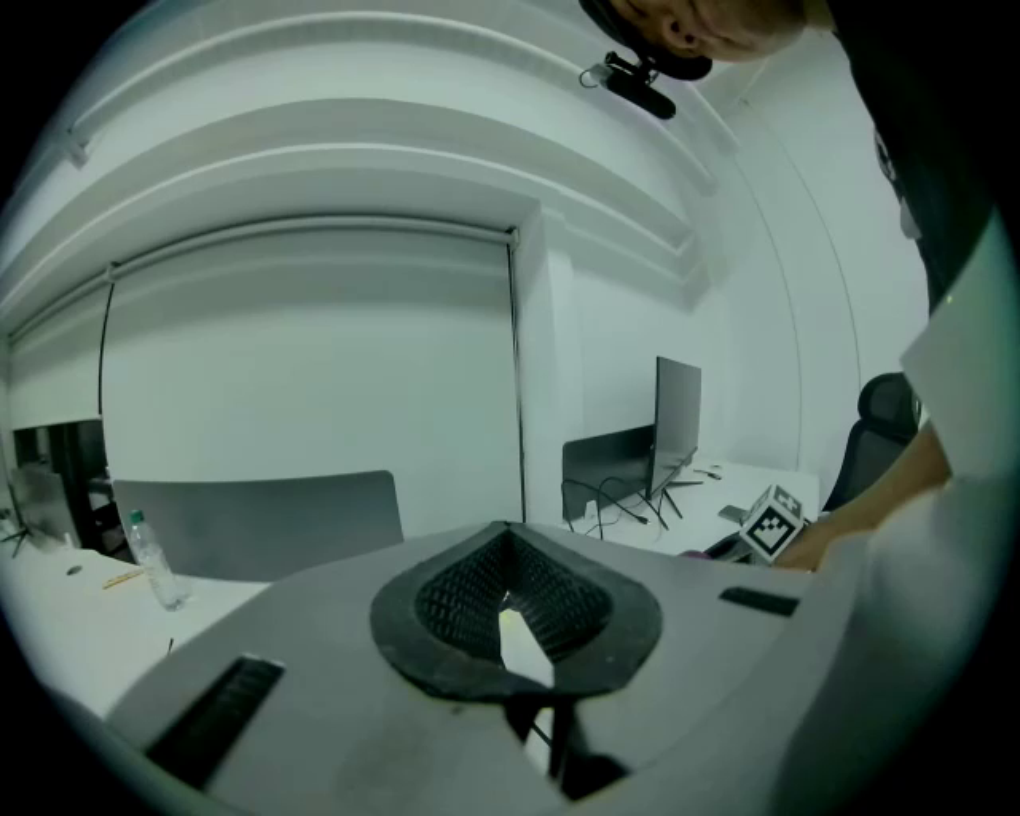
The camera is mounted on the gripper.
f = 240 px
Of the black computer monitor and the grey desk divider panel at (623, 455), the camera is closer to the black computer monitor.
